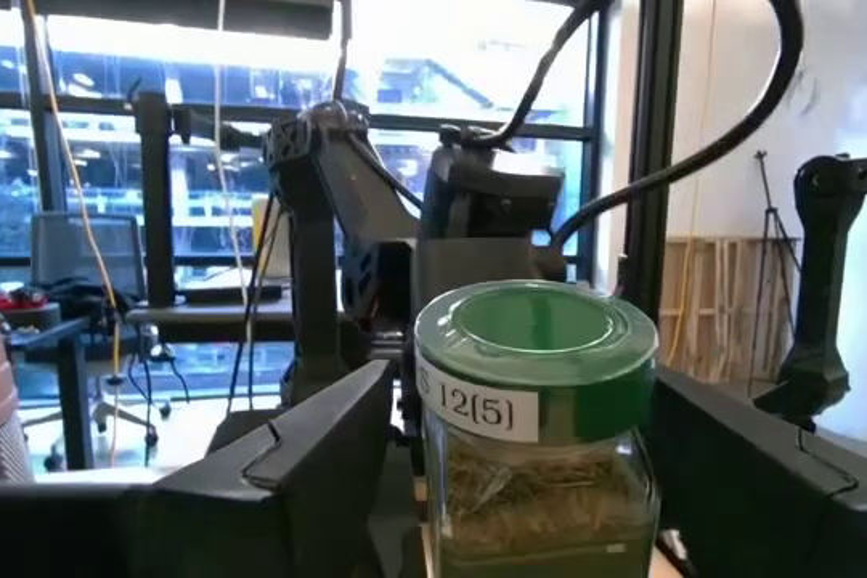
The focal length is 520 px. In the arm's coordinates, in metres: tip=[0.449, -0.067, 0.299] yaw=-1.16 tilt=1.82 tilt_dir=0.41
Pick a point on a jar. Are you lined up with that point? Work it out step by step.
Jar: pixel (501, 363)
Going straight down, the gripper lands at: (513, 384)
Offset right in the image ≈ -0.005 m
Offset up in the image ≈ -0.019 m (measured in the arm's xy plane; from this camera angle, the point appears above the landing spot)
Image right, in the arm's axes = (cos(yaw), sin(yaw)) = (cos(-1.16), sin(-1.16)) = (0.399, -0.917)
Image up, in the arm's axes = (-sin(yaw), cos(yaw)) = (0.917, 0.399)
Move = offset right * image right + offset up * image up = -0.005 * (0.399, -0.917) + (-0.019) * (0.917, 0.399) = (-0.019, -0.003) m
New position = tip + move = (0.449, -0.067) + (-0.019, -0.003) = (0.430, -0.070) m
Length of the move = sqrt((-0.019)^2 + (-0.003)^2) = 0.019 m
Lined up (within 0.02 m)? 0.019 < 0.02, so yes
